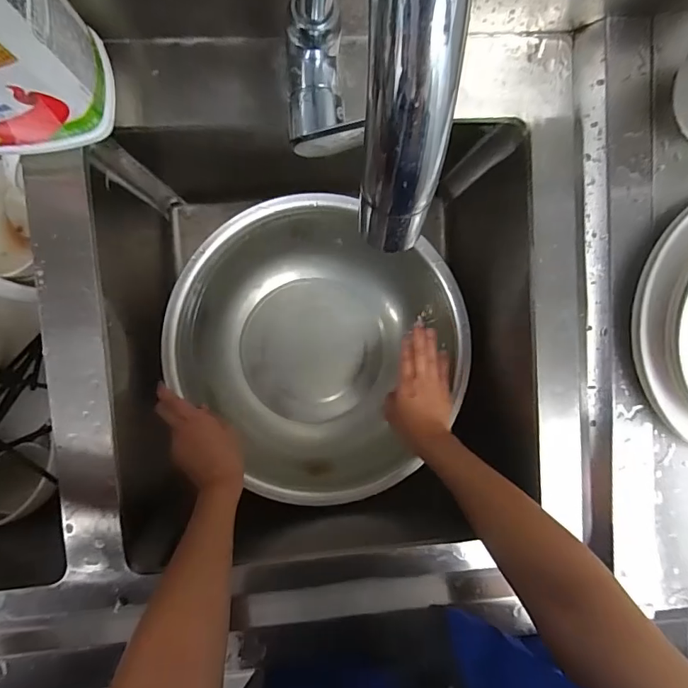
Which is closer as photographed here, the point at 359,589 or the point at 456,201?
the point at 359,589

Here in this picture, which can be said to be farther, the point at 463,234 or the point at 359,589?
the point at 463,234

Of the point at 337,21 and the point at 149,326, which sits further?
the point at 149,326

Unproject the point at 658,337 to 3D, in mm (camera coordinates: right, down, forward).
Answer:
(267, -5, 383)

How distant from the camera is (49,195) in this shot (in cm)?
38.2

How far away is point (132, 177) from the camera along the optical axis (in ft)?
1.575

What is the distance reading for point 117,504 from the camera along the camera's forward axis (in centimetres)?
40.6

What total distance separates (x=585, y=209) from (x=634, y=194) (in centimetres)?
4.0

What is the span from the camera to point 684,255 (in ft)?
1.246

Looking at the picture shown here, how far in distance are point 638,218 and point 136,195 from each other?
51.5cm

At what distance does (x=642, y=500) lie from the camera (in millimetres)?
436

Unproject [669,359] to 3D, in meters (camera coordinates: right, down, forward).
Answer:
(0.273, 0.013, 0.377)

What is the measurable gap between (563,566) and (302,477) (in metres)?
0.344

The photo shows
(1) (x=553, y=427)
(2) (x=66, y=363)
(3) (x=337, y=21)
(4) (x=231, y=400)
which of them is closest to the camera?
(3) (x=337, y=21)

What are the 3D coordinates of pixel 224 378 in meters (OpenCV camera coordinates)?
(-0.158, 0.046, 0.588)

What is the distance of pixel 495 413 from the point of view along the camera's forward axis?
0.508 meters

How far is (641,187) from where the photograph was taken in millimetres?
410

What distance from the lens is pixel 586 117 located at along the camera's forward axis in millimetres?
422

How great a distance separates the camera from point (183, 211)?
0.640m

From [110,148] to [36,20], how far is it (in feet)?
0.571

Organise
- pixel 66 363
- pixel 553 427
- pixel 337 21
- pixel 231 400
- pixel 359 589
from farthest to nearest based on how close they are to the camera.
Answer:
pixel 231 400 → pixel 359 589 → pixel 553 427 → pixel 66 363 → pixel 337 21

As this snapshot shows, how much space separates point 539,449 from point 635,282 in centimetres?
17.8

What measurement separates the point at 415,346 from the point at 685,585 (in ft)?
1.201
